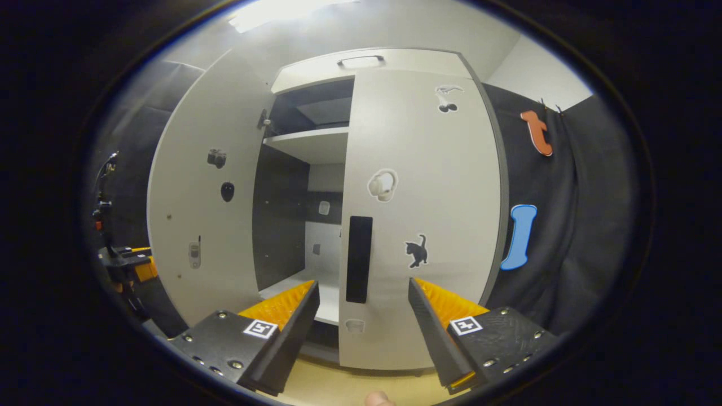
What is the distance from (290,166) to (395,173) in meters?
0.39

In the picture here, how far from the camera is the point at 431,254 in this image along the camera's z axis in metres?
0.23

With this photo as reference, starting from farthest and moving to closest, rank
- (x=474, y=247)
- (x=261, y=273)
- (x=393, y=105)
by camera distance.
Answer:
(x=261, y=273) → (x=393, y=105) → (x=474, y=247)

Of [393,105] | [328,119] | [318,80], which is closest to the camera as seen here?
[393,105]

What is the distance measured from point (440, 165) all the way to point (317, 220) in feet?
1.67

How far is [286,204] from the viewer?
52.8cm

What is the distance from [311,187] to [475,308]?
2.073 ft

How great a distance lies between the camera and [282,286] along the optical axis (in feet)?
1.50

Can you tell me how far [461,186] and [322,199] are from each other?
1.625 feet

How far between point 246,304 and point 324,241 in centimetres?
38.7

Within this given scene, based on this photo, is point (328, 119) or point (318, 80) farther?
point (328, 119)

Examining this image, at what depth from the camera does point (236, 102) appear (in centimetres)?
24.9

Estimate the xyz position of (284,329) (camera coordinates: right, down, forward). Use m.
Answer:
(-0.043, 0.077, 0.071)

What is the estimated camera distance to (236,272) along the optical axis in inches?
12.13

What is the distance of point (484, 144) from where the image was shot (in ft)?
0.76

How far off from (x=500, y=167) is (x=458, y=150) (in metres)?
0.08

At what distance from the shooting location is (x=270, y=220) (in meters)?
0.46

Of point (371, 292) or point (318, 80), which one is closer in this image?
point (371, 292)

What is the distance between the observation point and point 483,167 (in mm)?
229

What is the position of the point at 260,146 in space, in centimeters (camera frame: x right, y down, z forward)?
(-24.4, -16.4, 36.4)

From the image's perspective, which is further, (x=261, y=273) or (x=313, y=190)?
(x=313, y=190)

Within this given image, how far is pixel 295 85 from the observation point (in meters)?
0.34

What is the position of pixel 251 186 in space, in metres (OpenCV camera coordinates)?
(-0.255, -0.053, 0.361)
